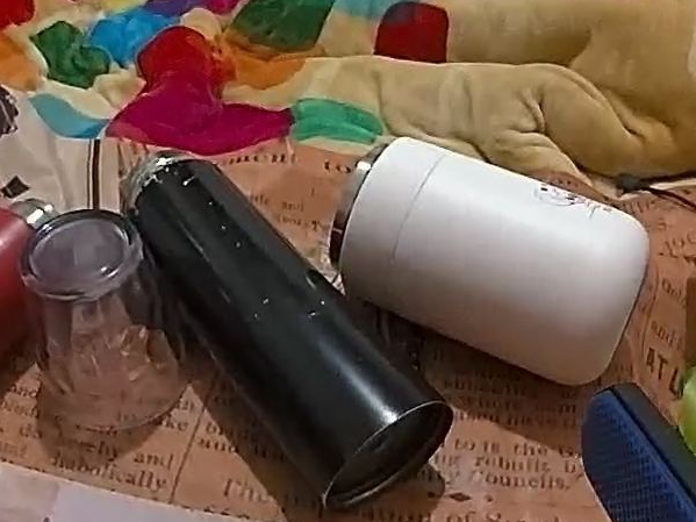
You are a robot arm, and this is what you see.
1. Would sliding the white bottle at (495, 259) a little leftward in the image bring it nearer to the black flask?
Yes
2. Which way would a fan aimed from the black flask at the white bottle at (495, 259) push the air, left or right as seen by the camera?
Right
